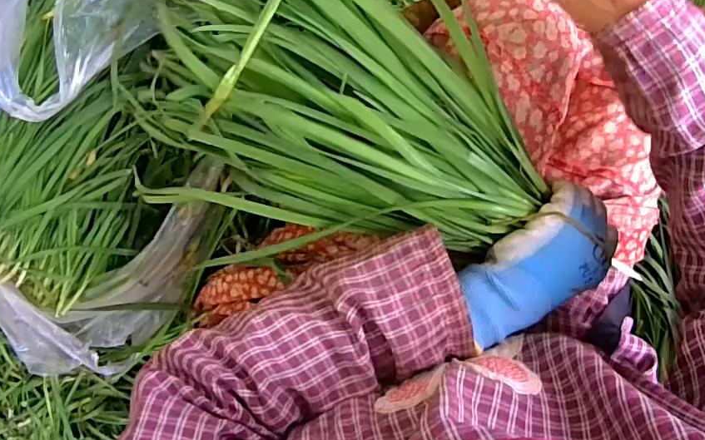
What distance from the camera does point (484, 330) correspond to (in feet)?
1.12

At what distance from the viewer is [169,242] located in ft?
1.78

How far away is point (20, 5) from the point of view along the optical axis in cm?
41.2

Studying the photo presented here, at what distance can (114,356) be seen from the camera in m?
0.63

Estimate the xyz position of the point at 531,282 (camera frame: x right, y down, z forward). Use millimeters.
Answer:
(120, 46, 333)

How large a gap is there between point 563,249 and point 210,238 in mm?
397

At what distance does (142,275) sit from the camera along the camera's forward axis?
0.54 m

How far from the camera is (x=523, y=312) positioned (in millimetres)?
339

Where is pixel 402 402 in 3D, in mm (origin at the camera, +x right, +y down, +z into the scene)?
(28, 111, 293)

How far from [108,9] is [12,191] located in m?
0.23

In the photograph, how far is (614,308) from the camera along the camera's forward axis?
0.44 meters

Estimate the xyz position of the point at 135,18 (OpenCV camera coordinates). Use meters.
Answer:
(-0.225, -0.192, 0.457)

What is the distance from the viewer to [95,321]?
0.57 m

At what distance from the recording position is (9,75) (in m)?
0.45
